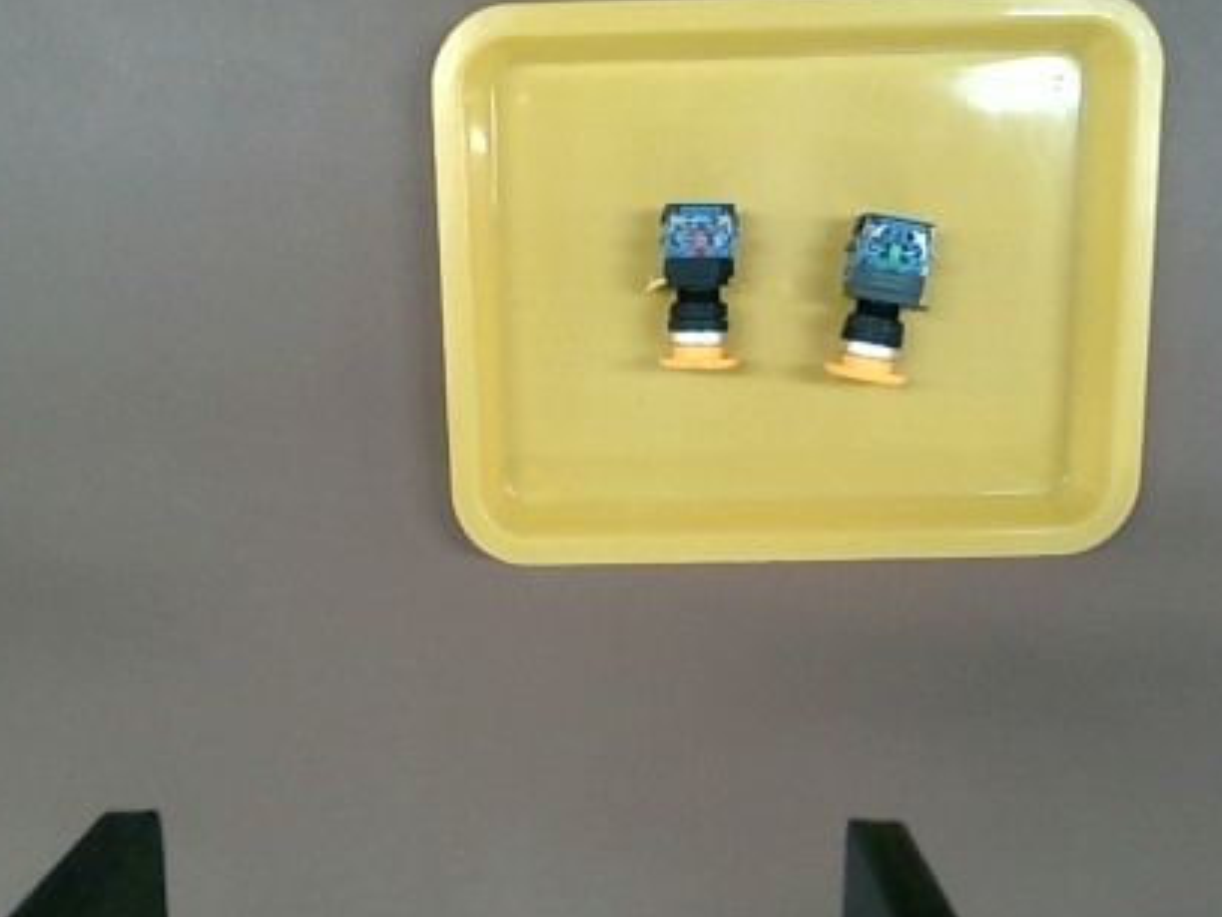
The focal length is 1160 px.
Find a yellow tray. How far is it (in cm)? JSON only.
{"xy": [585, 421], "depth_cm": 58.5}
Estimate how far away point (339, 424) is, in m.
0.59
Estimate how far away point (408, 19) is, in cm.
55.1
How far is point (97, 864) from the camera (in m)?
0.13
